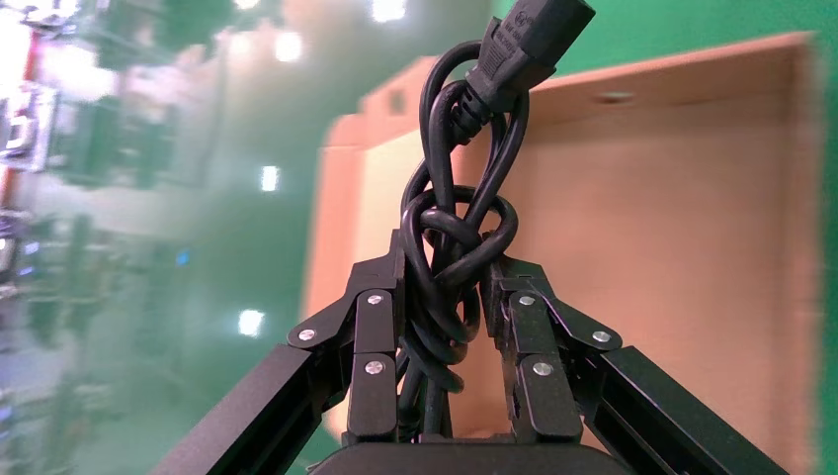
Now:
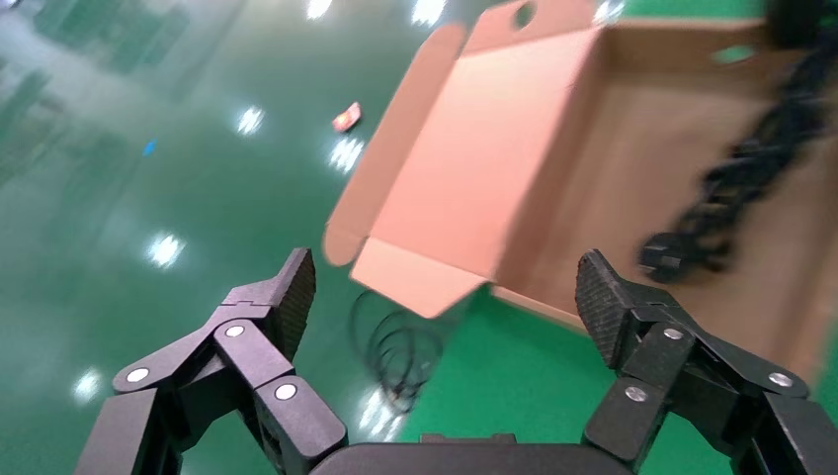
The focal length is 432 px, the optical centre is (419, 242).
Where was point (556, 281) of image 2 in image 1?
hidden
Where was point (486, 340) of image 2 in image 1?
hidden
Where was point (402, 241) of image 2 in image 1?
hidden
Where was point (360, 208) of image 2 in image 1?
hidden
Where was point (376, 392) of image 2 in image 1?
out of view
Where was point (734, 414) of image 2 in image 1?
on the gripper
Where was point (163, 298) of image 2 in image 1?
hidden
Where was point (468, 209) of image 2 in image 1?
hidden
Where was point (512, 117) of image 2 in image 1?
hidden
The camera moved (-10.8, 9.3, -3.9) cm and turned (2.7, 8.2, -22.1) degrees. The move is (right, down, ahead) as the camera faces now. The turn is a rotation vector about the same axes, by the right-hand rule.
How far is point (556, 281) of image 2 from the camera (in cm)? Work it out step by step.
In image 1: hidden, so can't triangulate
Depth ~ 34.0 cm
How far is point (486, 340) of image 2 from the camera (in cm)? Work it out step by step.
In image 1: hidden, so can't triangulate
Depth ~ 34.4 cm
